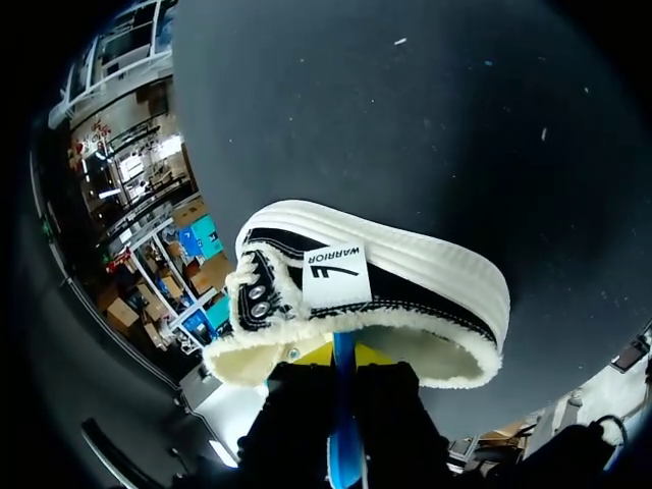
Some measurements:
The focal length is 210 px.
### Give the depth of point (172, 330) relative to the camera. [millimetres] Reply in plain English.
Point (172, 330) has a depth from the camera of 2134 millimetres.

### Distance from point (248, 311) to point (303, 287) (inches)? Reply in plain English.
Measured in 3D, the distance from point (303, 287) to point (248, 311) is 1.3 inches.

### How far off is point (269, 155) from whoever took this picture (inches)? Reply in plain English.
From the viewpoint of this photo, point (269, 155) is 6.6 inches away.

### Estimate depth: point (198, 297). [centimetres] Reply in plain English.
The depth of point (198, 297) is 239.7 centimetres.

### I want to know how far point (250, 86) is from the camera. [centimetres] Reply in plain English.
The depth of point (250, 86) is 12.7 centimetres.

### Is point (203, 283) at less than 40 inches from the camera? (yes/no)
no

